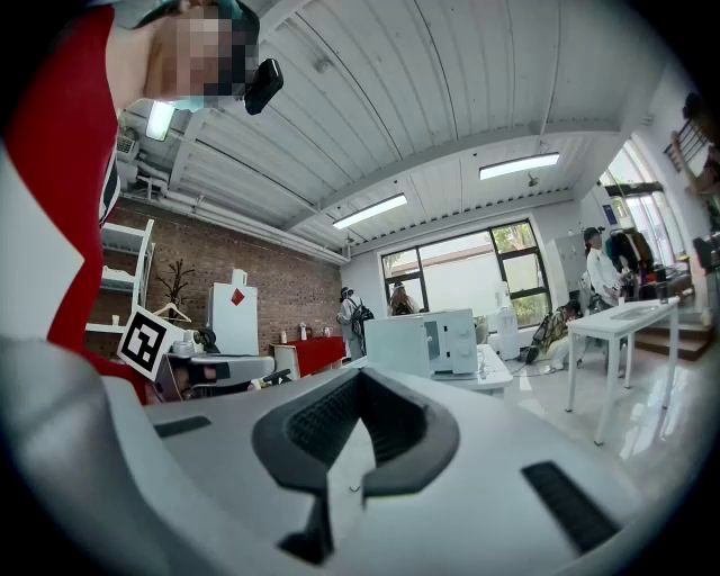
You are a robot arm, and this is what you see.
**Would you say point x=281, y=323 sits under 6.1 m away from the camera? True or false?**
true

**How far does point x=307, y=185 lie from the point of view of this shot (meters)?**
2.12 m

**For this image, determine the depth of point x=393, y=204. In meters, please.**
2.16 m

**What distance separates point x=456, y=253 from the camera (meters)?**
3.36 m

**Point x=456, y=253 to point x=281, y=323, how far (meters)?**
3.72 m

**is point x=331, y=331 nearer to camera compared to point x=389, y=190
True or false?**
false

**Tell me the distance from the viewpoint to point x=377, y=136. In meters, please.**
1.51 m

**what's the real distance point x=389, y=190 to point x=307, y=185
In meters, please.**
1.22 m

